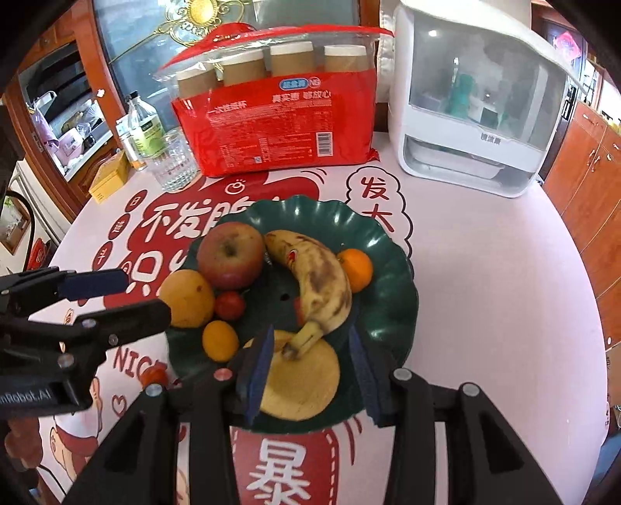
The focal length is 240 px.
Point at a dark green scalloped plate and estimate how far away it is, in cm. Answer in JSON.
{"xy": [387, 305], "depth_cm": 19.5}
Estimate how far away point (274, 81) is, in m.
0.22
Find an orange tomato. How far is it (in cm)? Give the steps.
Location: (356, 263)
Endpoints: (349, 248), (366, 286)
Size in the image = √((366 − 349)² + (286 − 248)²) = 42 px
Real size ≈ 3.5 cm
Distance = focal length × real size / size in the image = 240 × 3.5 / 42 = 20.0 cm
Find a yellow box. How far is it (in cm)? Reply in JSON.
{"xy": [119, 165], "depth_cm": 40.6}
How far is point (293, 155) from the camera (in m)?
0.32
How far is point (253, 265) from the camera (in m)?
0.20
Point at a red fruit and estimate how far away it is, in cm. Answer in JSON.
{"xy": [229, 307], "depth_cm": 19.8}
